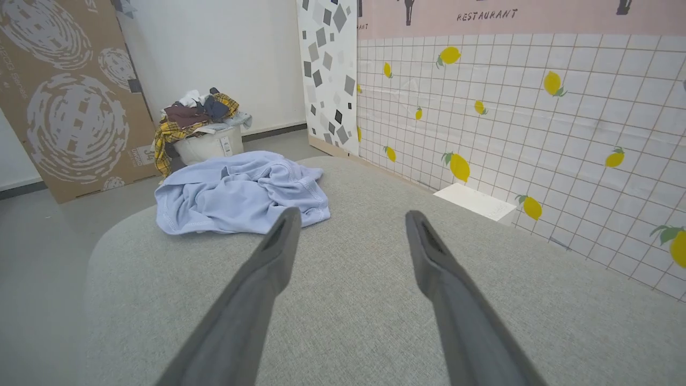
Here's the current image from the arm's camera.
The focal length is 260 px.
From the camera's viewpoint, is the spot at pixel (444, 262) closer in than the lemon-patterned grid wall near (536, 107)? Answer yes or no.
yes
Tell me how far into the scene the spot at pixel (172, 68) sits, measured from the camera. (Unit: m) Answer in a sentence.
The z-distance from the camera to the spot at pixel (172, 68) is 1.54 m.
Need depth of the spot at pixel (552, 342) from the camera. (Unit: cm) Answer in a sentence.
The distance from the camera to the spot at pixel (552, 342) is 22 cm.
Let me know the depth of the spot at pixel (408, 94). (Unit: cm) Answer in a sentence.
The distance between the lens and the spot at pixel (408, 94) is 103 cm.
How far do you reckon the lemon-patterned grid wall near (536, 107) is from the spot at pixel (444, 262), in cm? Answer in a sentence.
The lemon-patterned grid wall near (536, 107) and the spot at pixel (444, 262) sit about 83 cm from each other.
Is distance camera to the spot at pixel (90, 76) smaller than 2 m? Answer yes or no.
yes
